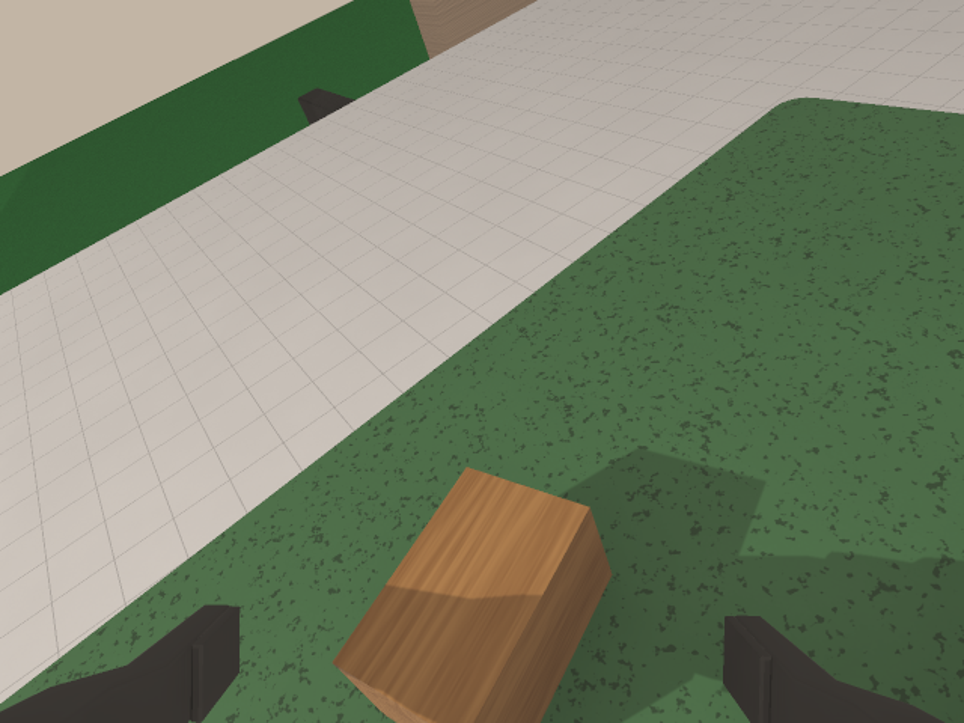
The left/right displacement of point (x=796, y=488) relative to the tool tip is 76 mm to the right.
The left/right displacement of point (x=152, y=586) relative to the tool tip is 100 mm to the left.
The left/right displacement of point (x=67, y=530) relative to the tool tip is 145 mm to the left.
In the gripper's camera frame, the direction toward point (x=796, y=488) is up.
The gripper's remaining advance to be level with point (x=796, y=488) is 30 mm.
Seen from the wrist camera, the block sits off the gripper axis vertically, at 7 mm up.
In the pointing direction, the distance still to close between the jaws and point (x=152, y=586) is 68 mm.
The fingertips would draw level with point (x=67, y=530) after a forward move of 99 mm.
